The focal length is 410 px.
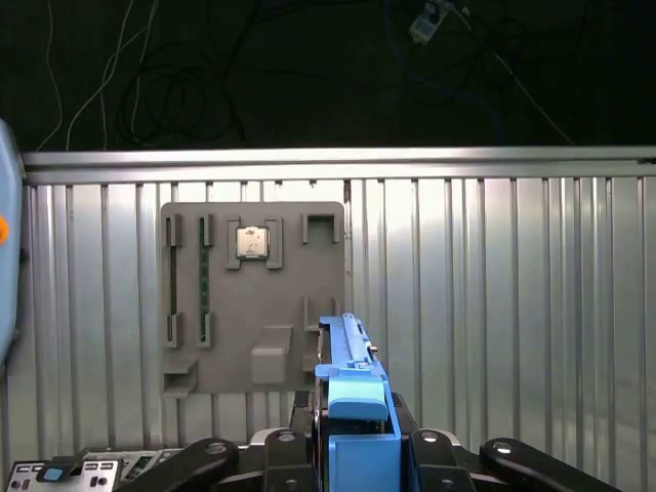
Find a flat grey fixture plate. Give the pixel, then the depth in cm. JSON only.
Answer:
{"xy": [257, 319], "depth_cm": 46.0}

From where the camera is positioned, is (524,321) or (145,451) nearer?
(145,451)

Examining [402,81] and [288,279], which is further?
[402,81]

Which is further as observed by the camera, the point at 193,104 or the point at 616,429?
the point at 193,104

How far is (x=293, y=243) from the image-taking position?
46.0cm

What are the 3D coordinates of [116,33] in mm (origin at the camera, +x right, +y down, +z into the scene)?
(-672, -693, 1272)

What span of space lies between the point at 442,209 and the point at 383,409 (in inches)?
15.40

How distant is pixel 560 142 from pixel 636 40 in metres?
0.420

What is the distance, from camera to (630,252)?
1.610 ft

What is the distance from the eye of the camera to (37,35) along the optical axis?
1.268 metres

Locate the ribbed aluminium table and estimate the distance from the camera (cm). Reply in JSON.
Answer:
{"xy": [492, 309], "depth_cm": 48.2}

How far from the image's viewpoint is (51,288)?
0.460 meters

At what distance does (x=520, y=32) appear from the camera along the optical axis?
1.313 meters

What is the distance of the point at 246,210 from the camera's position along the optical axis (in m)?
0.457

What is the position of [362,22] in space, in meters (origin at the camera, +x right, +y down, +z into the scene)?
(0.110, -0.737, 1.292)

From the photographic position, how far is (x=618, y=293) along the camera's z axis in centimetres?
49.0

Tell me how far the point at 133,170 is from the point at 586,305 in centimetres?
56.1

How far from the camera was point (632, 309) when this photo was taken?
1.611ft

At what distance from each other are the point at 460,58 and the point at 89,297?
1.296 meters
